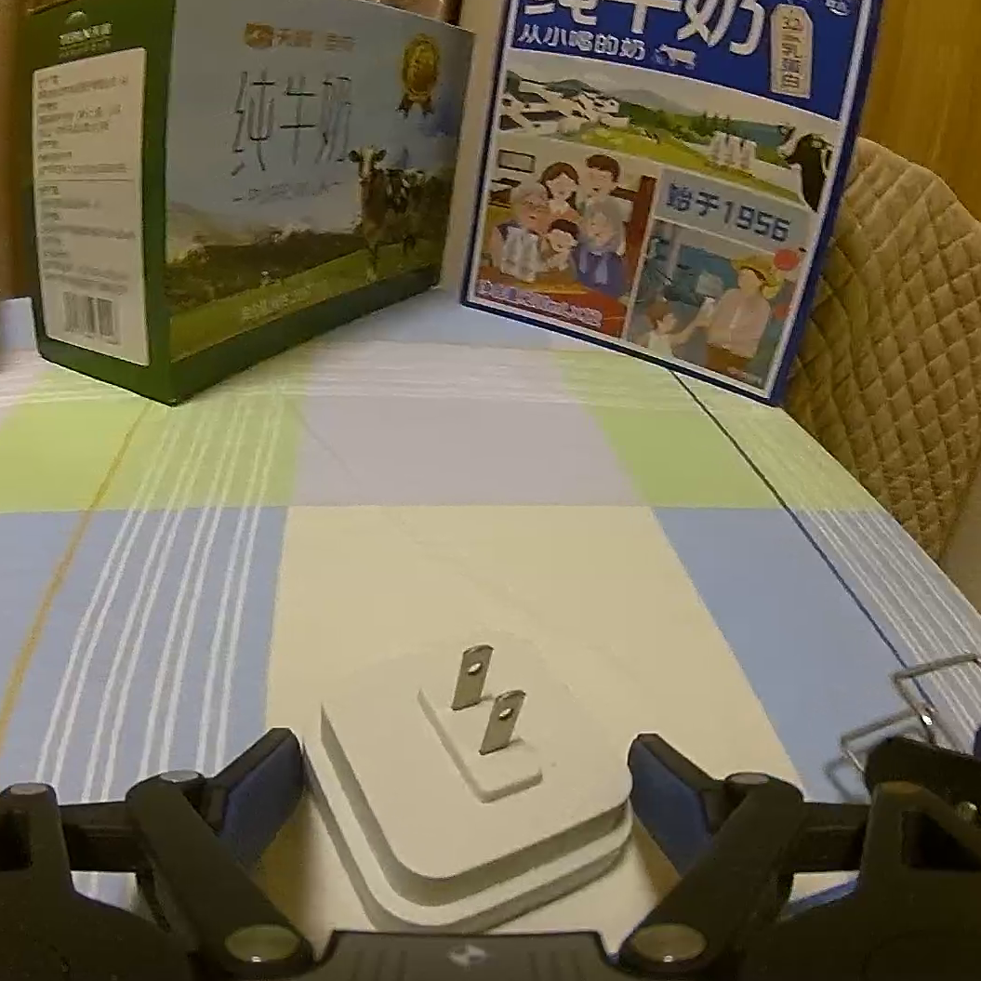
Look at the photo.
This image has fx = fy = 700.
[request] Guess how far the blue milk box seen at (672, 133) is from the lens.
[1] 137cm [2] 277cm [3] 68cm [4] 34cm
[reply] [4] 34cm
[request] Please work out how wide the white plug adapter is.
[1] 6cm [2] 3cm
[reply] [1] 6cm
[request] Can you tell me which is farther away, the cardboard box seen at (244, 158) or the white plug adapter?
[1] the cardboard box [2] the white plug adapter
[reply] [1] the cardboard box
